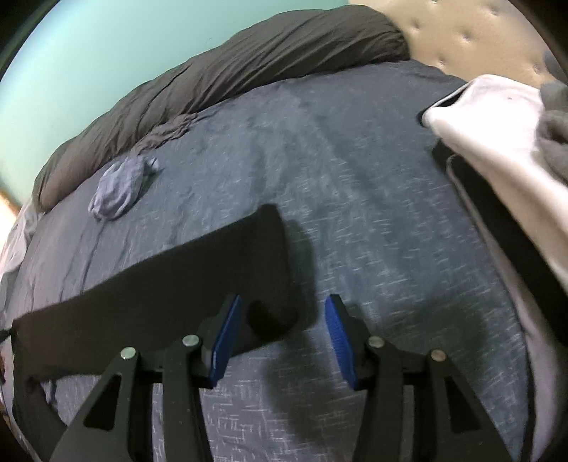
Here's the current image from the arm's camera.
The range from the camera to the small crumpled blue-grey cloth near column 119, row 192 is 30.6 cm.
The surface at column 302, row 431 sits 10.3 cm from the camera.
Along the camera's viewing axis, the rolled dark grey duvet near column 249, row 64 is 43.8 cm out.
The camera depth at the surface at column 296, row 203 is 21.9 cm.
Out of the surface at column 155, row 391 and the surface at column 327, row 154, the one further from the camera is the surface at column 327, row 154.
Taking depth into account, the surface at column 296, row 203 and the small crumpled blue-grey cloth near column 119, row 192 are 32.7 cm apart.
Seen from the camera, the surface at column 309, row 180 lies at a depth of 23.4 cm.
The distance from the camera to the surface at column 296, row 204 comes out to 21.8 cm.
